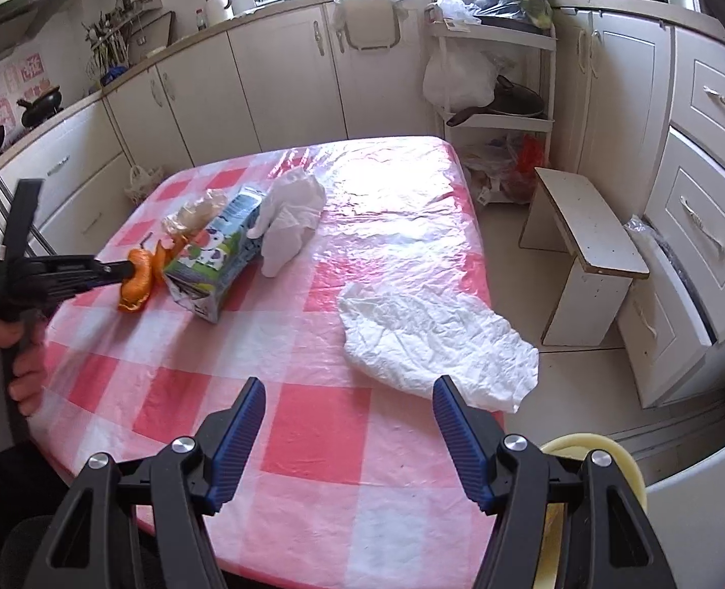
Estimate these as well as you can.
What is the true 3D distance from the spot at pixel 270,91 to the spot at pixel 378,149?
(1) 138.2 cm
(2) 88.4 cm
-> 2
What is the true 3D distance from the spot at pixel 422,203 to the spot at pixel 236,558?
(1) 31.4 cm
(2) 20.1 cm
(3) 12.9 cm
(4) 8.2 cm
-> 1
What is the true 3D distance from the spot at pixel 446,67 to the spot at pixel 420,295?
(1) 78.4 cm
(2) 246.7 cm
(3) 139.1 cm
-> 1
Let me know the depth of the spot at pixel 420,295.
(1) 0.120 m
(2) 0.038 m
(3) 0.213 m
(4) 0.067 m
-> 3
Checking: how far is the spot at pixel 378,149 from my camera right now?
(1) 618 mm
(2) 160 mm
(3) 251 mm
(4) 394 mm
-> 4
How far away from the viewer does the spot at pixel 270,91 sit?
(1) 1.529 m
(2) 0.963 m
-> 2
